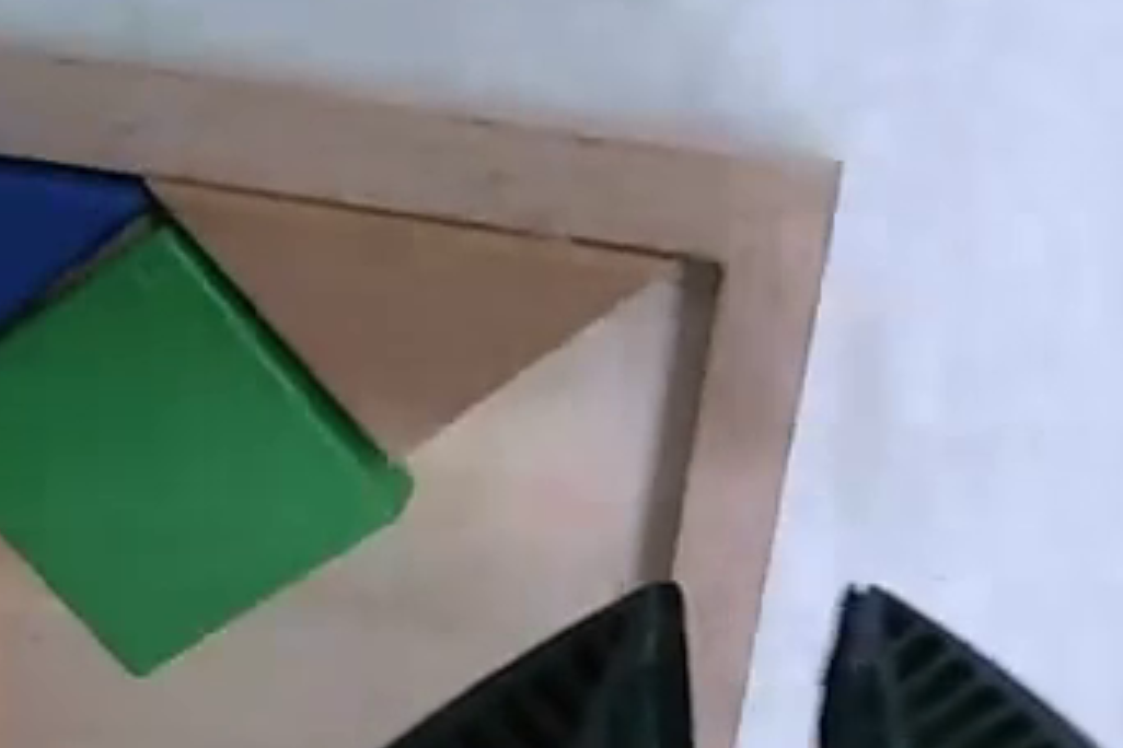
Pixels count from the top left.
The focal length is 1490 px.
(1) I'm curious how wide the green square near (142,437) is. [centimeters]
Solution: 3.6 centimeters
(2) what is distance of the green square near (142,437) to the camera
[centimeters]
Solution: 15.1 centimeters
